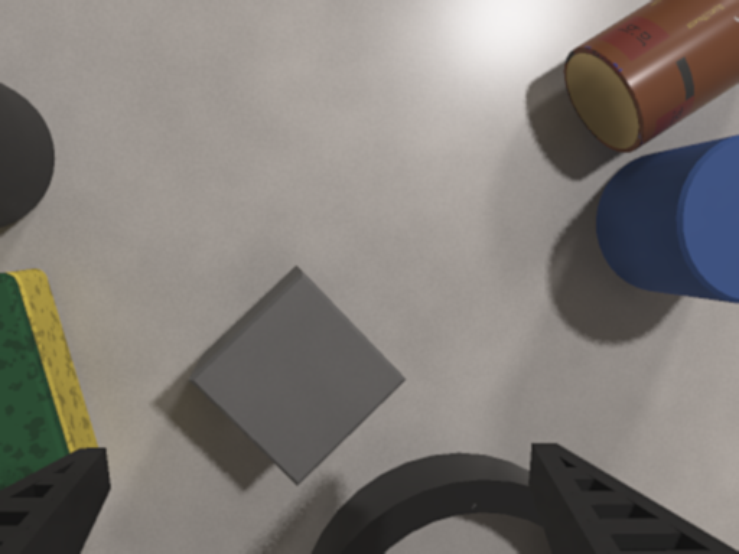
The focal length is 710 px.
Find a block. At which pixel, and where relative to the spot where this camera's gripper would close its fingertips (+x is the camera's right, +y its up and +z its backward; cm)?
[295, 375], offset (-0.9, 1.1, -3.9)

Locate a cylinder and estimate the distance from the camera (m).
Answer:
(676, 221), 0.173 m

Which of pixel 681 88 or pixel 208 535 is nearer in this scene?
pixel 681 88

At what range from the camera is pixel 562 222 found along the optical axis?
0.214m

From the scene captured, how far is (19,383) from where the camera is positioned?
0.166 m

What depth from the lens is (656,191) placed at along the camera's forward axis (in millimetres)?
184

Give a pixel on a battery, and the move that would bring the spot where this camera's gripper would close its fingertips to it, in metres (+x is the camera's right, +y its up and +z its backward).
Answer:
(654, 69), offset (0.082, 0.088, -0.051)

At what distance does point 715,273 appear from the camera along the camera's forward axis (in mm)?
174

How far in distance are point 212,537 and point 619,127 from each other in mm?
164

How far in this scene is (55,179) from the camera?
193 mm

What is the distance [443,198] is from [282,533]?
10.9cm

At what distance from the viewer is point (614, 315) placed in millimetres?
219

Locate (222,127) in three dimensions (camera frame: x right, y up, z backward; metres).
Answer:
(-0.041, 0.042, -0.198)

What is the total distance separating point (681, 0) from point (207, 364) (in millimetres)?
154

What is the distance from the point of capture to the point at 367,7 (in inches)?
7.96

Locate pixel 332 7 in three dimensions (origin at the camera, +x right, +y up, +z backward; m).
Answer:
(-0.010, 0.077, -0.201)

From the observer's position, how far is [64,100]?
0.629ft

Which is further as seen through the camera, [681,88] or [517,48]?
[517,48]

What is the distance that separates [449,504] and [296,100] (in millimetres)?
119
